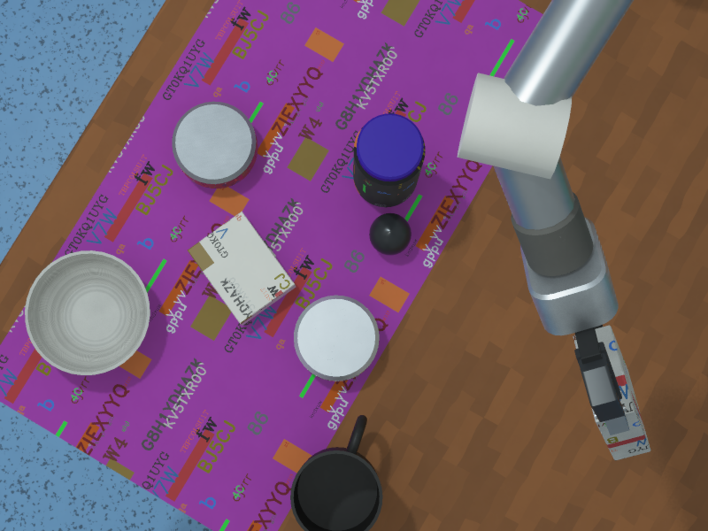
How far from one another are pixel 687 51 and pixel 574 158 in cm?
16.5

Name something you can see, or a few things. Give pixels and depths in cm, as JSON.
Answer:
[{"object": "can", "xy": [336, 338], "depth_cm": 123.8}, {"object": "box", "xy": [242, 268], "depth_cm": 125.3}]

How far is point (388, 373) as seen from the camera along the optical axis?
49.99 inches

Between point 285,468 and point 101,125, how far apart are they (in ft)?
1.32

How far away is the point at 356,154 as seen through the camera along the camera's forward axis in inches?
45.61

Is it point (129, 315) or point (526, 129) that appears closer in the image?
point (526, 129)

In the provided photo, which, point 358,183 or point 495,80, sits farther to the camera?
point 358,183

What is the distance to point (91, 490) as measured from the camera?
2032mm

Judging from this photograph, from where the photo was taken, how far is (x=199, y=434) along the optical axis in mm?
1262

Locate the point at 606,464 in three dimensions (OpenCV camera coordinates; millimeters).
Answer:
(255, 200, 1260)

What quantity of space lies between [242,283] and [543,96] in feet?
1.84

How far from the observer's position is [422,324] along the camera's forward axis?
127.6 cm

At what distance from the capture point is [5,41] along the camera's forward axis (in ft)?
6.94

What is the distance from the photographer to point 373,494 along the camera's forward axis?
4.107 feet

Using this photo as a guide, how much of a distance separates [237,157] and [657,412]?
49.6 cm

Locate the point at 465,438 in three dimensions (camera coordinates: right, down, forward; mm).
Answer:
(112, 175, 1263)

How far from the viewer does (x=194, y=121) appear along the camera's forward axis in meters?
1.26

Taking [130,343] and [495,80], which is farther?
[130,343]
